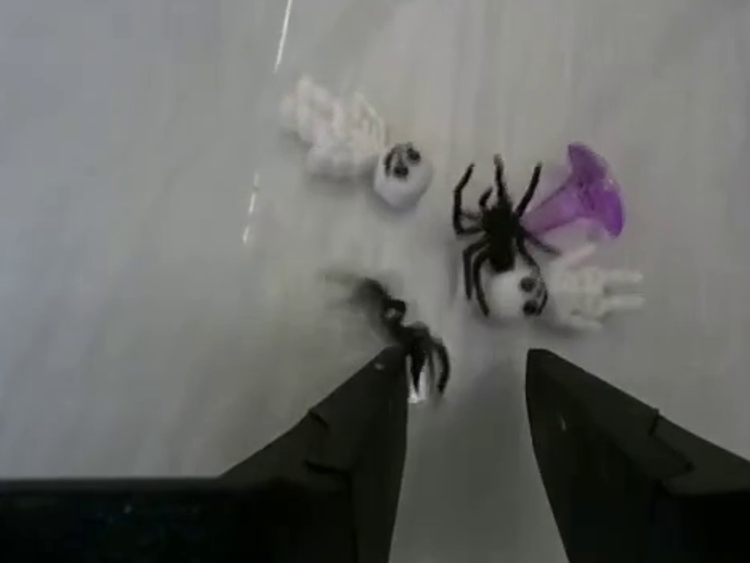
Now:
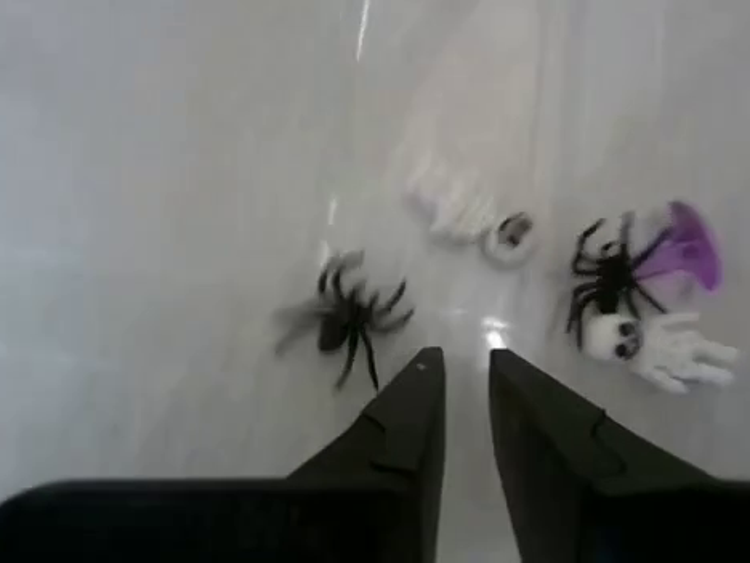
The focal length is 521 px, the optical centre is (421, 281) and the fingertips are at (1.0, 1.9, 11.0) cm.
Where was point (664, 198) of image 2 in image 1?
[565, 143]
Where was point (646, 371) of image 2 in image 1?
[564, 319]
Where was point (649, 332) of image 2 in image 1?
[552, 278]
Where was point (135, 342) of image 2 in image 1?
out of view
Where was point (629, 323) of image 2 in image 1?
[528, 277]
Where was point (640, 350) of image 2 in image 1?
[548, 301]
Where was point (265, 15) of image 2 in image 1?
out of view
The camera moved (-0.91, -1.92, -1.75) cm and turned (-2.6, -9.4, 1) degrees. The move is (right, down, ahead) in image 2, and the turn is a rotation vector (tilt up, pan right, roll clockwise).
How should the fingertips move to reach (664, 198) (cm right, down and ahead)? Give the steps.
Same point in image 1: (565, 143)
Lens distortion: small
Corrected for the turn = (565, 143) rotated by (2.6, 9.4, -1) degrees = (662, 104)
Disparity in y = 104 − 198 = -94 px
Pixels from centre = 104 − 281 = -177 px
Depth = (focal length × move down − pixels from centre × move ahead) / disparity = (521 × (-1.92) − (-177) × (-1.75)) / (-94) = (-1000.32 − 309.75) / (-94) = -1310.07 / (-94) = 13.9 cm
Right of the camera = (x − centre x) × depth / focal length = (664 − 421) × 13.9 / 521 = 6.5 cm
Down from the camera = (y − centre y) × depth / focal length = (198 − 281) × 13.9 / 521 = -2.2 cm
From the fingertips = (right, down, depth) − fingertips = (6.5, -2.2, 13.9) − (1.0, 1.9, 11.0) = (5.5, -4.1, 2.9) cm
Is that point where the fingertips would close? no
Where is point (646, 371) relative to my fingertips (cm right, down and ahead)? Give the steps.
Same point in image 1: (564, 319)
Lens distortion: small
Corrected for the turn = (564, 319) rotated by (2.6, 9.4, -1) degrees = (661, 293)
Disparity in y = 293 − 371 = -78 px
Pixels from centre = 293 − 281 = 12 px
Depth = (focal length × move down − pixels from centre × move ahead) / disparity = (521 × (-1.92) − 12 × (-1.75)) / (-78) = (-1000.32 − (-21)) / (-78) = -979.32 / (-78) = 12.6 cm
Right of the camera = (x − centre x) × depth / focal length = (646 − 421) × 12.6 / 521 = 5.4 cm
Down from the camera = (y − centre y) × depth / focal length = (371 − 281) × 12.6 / 521 = 2.2 cm
From the fingertips = (right, down, depth) − fingertips = (5.4, 2.2, 12.6) − (1.0, 1.9, 11.0) = (4.4, 0.3, 1.6) cm
Is that point where the fingertips would close? maybe
